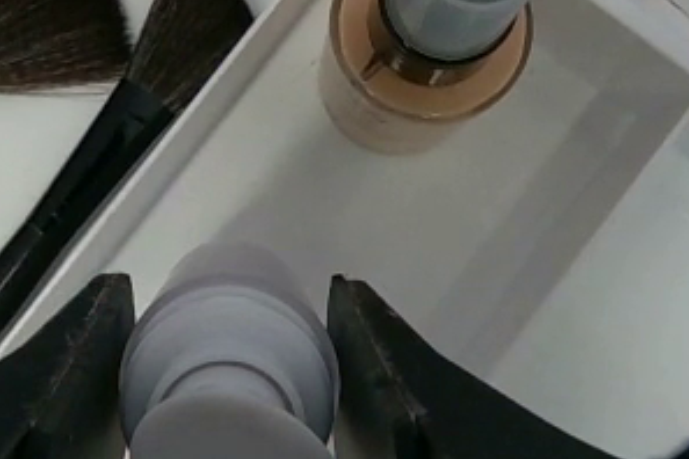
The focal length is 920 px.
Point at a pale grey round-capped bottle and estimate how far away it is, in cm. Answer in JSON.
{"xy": [233, 432], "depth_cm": 9.5}
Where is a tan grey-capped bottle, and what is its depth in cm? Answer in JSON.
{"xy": [434, 38], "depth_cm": 13.6}
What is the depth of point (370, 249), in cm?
21.1
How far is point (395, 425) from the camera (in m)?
0.085
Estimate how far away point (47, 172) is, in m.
0.216
